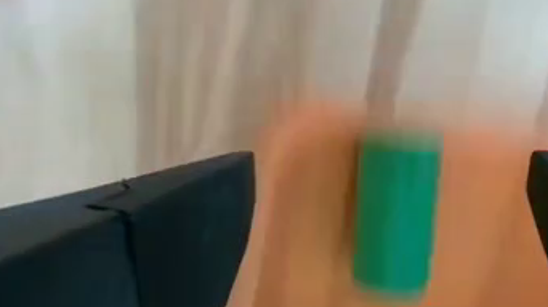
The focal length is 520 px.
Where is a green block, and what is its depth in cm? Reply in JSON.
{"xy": [396, 213], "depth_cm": 19.7}
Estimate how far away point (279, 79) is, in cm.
18.7
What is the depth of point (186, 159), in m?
0.18
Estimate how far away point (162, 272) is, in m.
0.07
